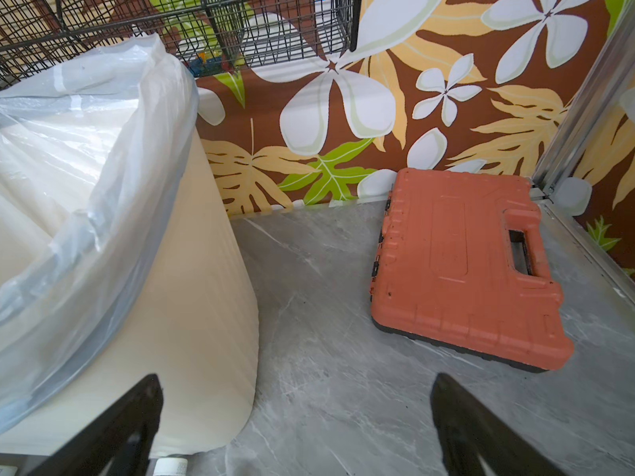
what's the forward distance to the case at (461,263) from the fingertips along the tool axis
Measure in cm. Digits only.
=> 21.9
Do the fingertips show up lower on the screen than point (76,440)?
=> no
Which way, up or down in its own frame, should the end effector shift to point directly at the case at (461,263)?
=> down
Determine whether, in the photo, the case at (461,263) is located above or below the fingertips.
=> above
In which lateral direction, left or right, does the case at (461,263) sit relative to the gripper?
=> right
